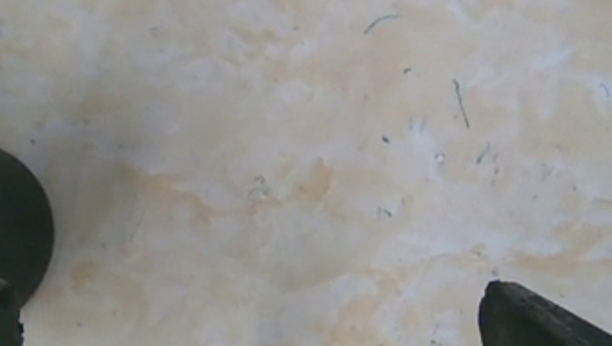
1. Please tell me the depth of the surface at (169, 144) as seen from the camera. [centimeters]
Approximately 36.2 centimeters.
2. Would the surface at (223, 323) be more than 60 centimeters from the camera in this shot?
no
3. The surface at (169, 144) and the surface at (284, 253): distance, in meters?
My estimate is 0.075 meters.
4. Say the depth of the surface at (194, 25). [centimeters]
Roughly 37.7 centimeters.
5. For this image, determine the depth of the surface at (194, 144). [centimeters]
The camera is 36.1 centimeters from the surface at (194, 144).
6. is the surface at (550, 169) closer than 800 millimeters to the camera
yes
